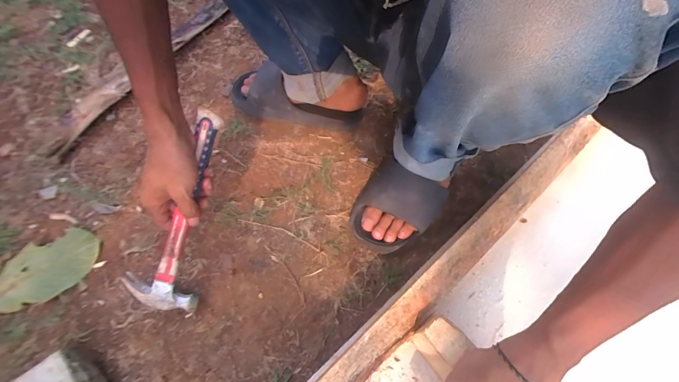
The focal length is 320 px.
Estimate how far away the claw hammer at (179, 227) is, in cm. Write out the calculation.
Edge pixels: (199, 108), (170, 309)
Actual span across the line of sight ≈ 26.4 cm
Apparent span = sqrt((199 - 170)^2 + (309 - 108)^2) = 203 px
Distance = focal length * actual span / apparent span = 320 * 26.4 / 203 = 41.6 cm
